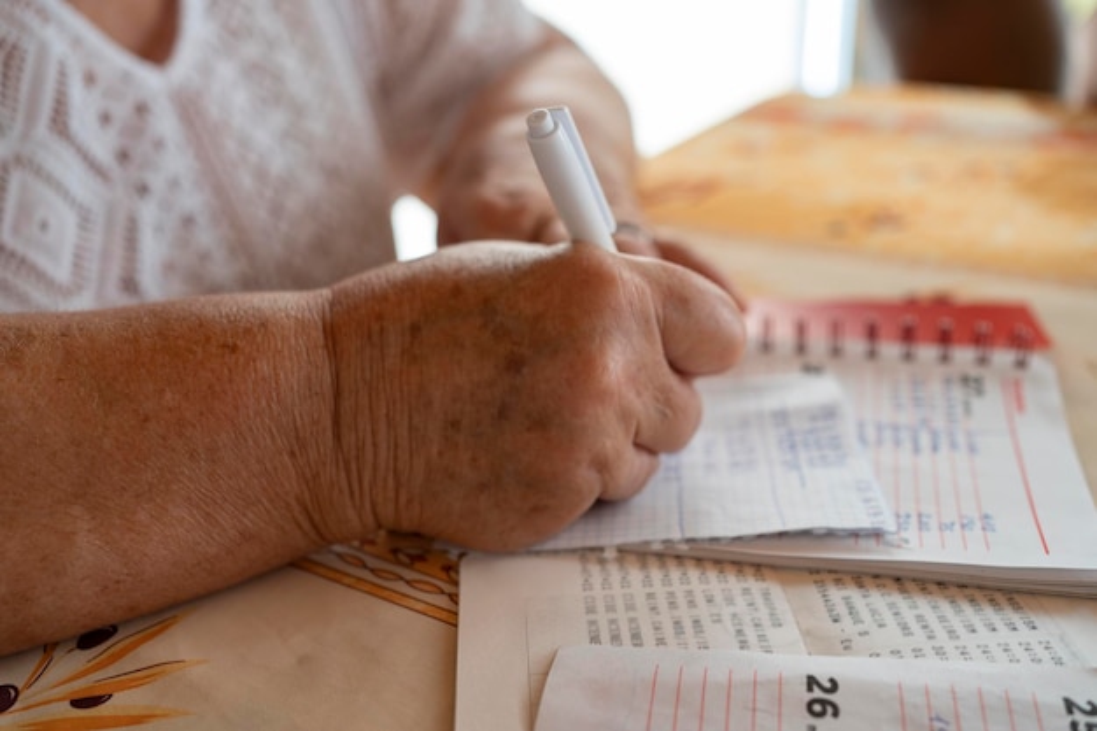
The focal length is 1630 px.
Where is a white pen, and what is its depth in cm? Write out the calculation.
Position in the image: (570, 176)
Endpoints: (538, 109), (603, 248)
Size in the image = sqrt((603 - 538)**2 + (248 - 109)**2) = 153 px
True size ~ 4.0 cm
Distance from the camera = focal length * true size / size in the image = 1630 * 4.0 / 153 = 42.6 cm
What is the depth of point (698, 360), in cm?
44.5
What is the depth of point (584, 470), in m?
0.422
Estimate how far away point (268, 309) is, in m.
0.424
